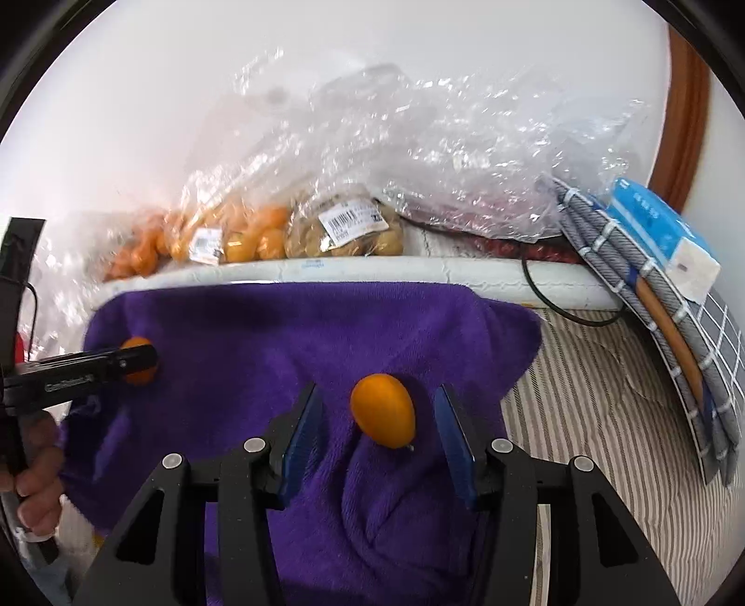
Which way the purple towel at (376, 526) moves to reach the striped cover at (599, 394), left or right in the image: right.
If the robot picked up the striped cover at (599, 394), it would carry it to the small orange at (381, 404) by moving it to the left in the frame.
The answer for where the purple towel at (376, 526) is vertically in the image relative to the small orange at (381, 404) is down.
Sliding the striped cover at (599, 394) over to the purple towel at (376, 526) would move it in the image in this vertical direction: down.
